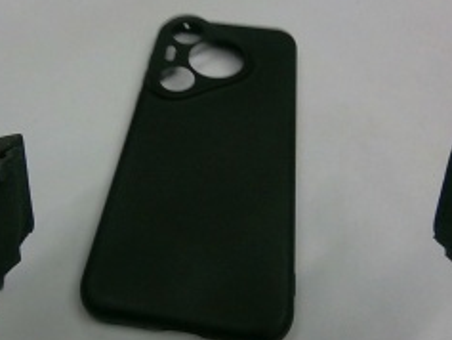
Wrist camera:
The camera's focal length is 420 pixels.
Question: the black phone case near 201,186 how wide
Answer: The physical width of the black phone case near 201,186 comes out to 75 mm.

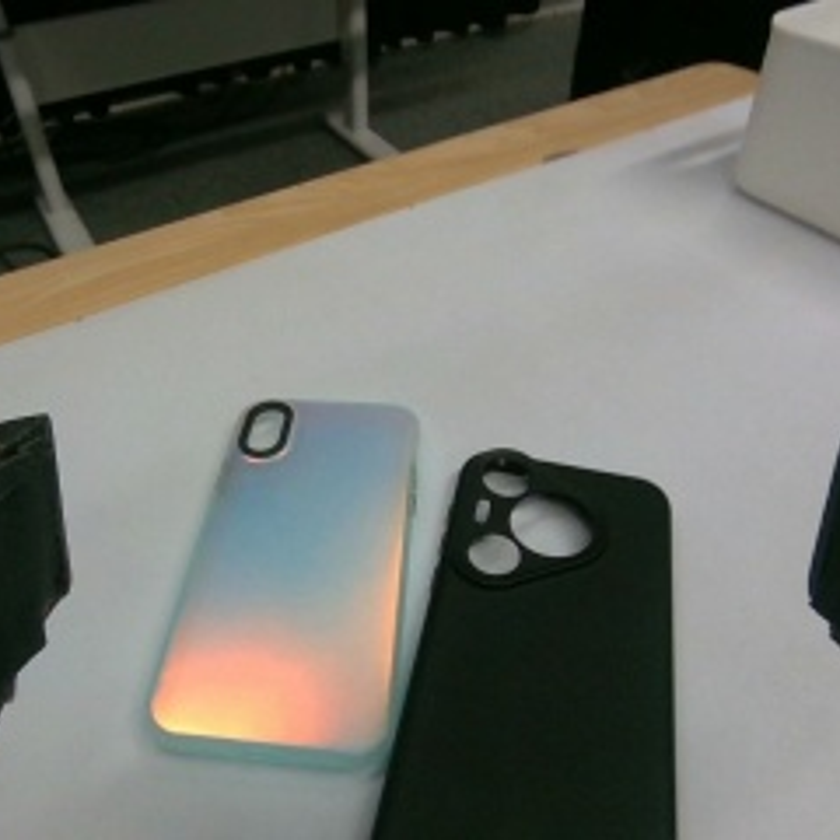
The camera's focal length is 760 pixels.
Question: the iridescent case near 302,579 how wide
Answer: The physical width of the iridescent case near 302,579 comes out to 74 mm.

